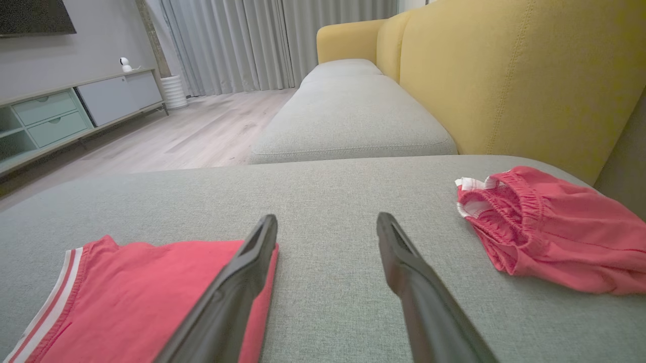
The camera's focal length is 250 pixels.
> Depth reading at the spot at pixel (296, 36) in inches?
~124.9 inches.
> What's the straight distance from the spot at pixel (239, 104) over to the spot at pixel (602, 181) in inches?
~119.5 inches.
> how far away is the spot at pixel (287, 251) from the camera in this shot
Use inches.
~10.2 inches.
